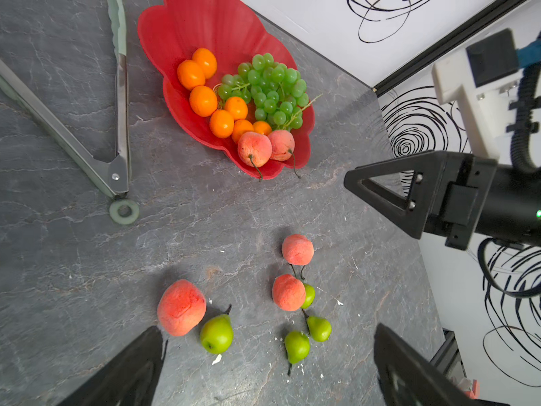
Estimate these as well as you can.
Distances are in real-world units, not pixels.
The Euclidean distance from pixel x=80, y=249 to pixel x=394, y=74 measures 34.7 inches.
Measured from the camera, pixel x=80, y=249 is 7.5 inches away.
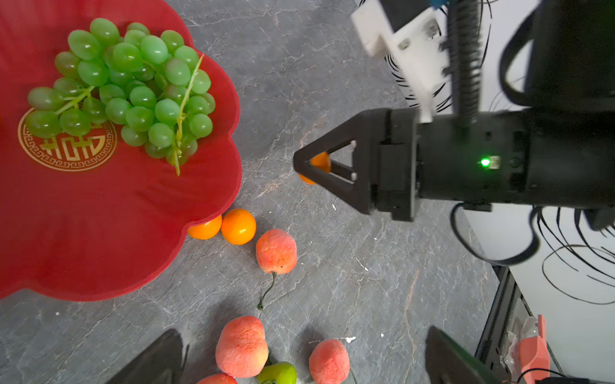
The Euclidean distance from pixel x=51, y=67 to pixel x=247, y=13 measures 9.7 inches.
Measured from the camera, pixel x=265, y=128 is 12.9 inches away.
